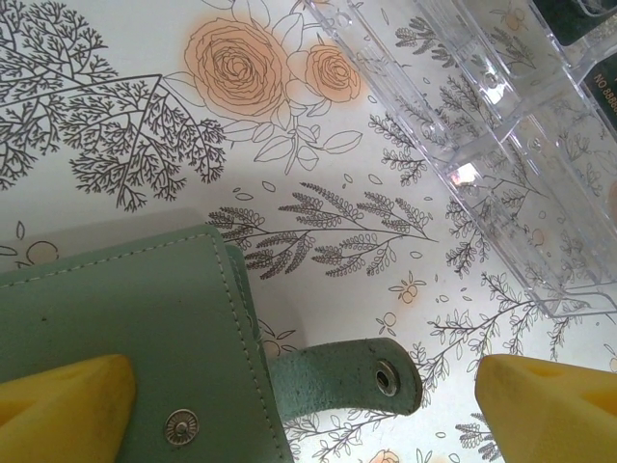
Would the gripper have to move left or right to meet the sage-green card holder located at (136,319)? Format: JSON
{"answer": "left"}
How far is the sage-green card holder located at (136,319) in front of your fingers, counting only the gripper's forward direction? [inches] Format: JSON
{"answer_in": 0.3}
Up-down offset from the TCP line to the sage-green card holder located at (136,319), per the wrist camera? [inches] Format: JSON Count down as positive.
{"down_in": -0.4}
